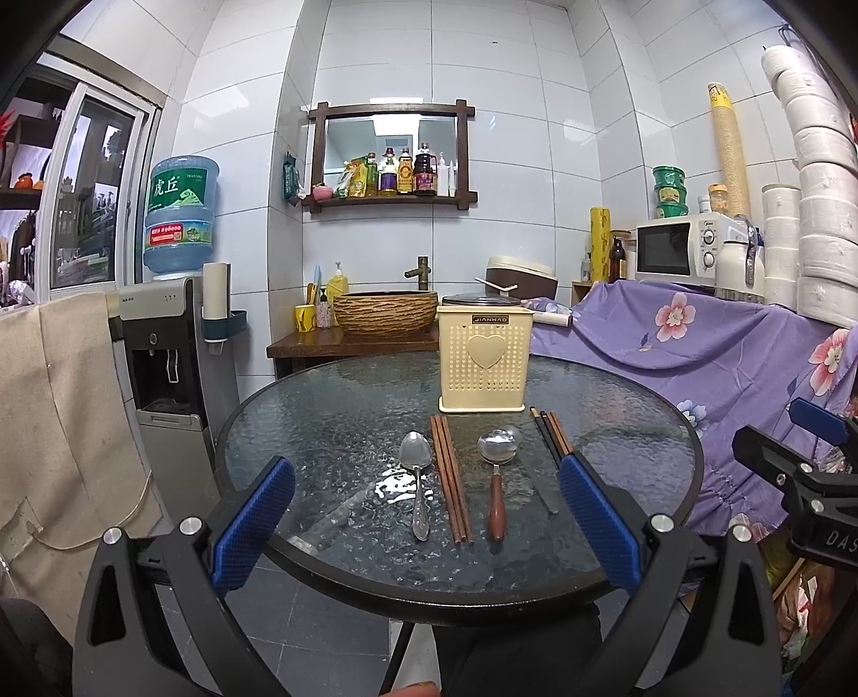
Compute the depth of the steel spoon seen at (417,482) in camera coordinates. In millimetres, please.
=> Roughly 322 mm.
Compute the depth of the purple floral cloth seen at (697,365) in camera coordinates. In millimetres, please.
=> Roughly 657 mm.
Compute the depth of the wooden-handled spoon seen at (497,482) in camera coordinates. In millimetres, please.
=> Roughly 303 mm.
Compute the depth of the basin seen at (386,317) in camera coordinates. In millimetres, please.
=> Roughly 1050 mm.
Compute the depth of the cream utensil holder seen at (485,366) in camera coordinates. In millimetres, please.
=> Roughly 482 mm.
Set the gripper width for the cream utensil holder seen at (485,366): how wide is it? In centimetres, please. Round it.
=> Roughly 13 cm.
